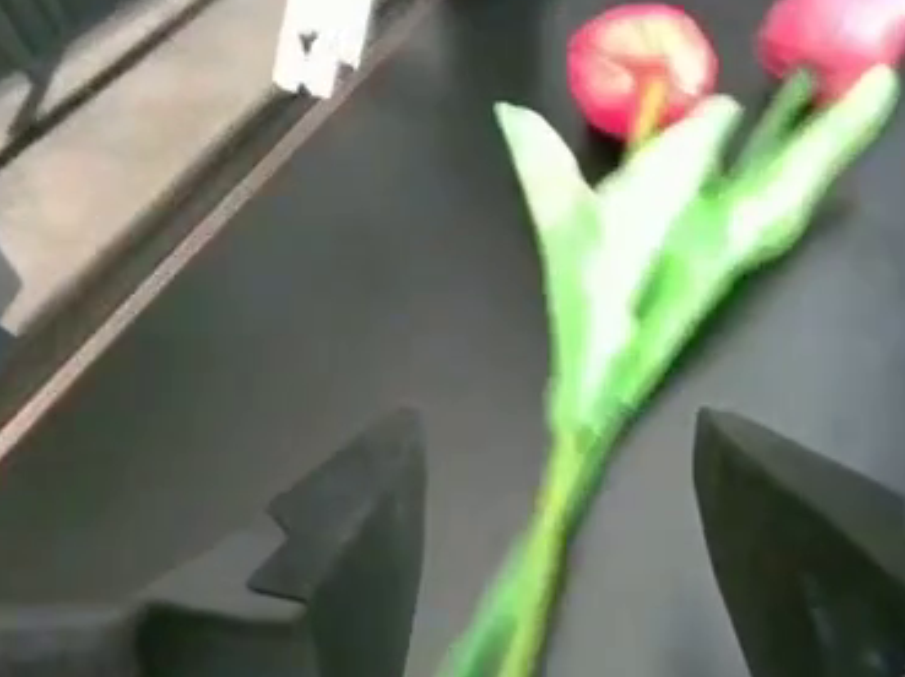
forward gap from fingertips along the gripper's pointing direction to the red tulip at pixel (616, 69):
4 inches
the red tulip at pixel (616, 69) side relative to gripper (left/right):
Right
